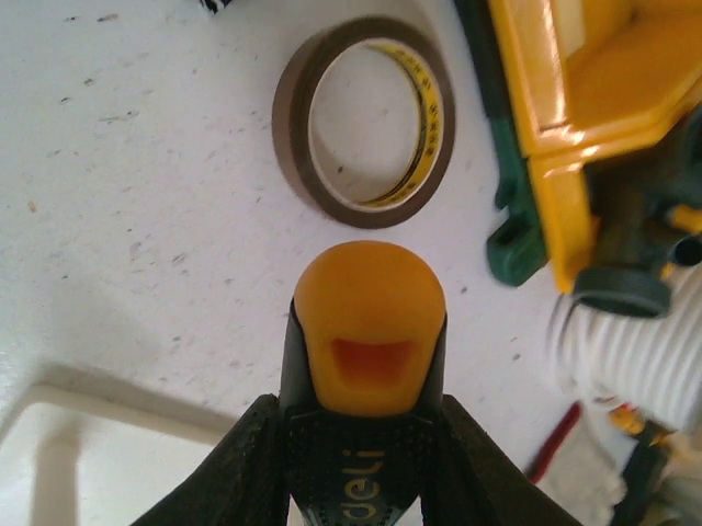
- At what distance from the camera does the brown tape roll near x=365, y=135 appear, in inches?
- approx. 8.9 inches
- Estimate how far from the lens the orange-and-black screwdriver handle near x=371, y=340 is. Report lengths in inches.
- approx. 2.7 inches
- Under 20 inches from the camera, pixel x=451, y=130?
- yes
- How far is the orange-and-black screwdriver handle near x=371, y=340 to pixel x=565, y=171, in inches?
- approx. 9.3 inches
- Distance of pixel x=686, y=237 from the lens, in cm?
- approx. 24.0 centimetres
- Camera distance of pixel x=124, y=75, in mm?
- approx. 161 millimetres
